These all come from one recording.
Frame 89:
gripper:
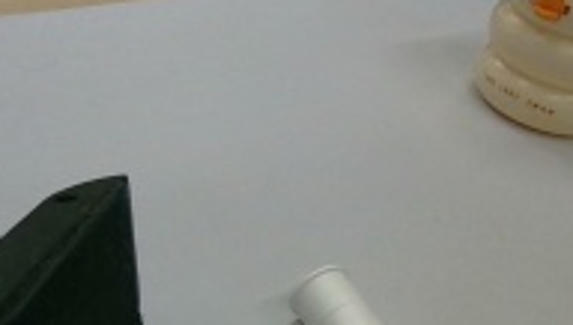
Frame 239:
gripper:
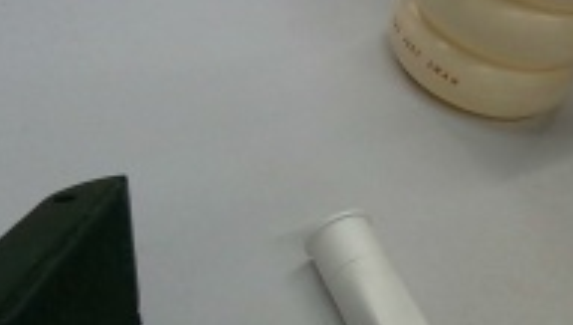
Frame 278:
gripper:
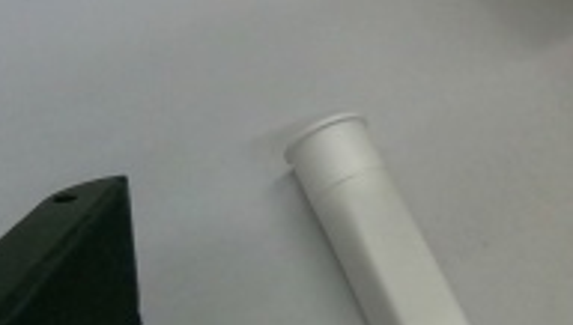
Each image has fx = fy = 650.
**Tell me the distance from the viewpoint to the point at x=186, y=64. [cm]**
21.4

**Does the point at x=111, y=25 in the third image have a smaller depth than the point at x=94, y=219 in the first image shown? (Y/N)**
N.

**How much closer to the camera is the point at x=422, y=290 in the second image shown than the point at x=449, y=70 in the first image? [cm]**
22.9

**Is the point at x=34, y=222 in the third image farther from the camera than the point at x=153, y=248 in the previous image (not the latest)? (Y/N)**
N.

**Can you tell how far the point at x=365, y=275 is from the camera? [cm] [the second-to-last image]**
21.5

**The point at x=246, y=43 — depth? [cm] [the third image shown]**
22.1

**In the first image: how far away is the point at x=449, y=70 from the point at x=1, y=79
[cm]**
29.8

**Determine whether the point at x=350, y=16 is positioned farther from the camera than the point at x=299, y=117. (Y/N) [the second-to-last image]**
Y.

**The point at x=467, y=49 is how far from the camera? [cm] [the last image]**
23.4

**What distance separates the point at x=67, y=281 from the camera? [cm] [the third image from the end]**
7.6

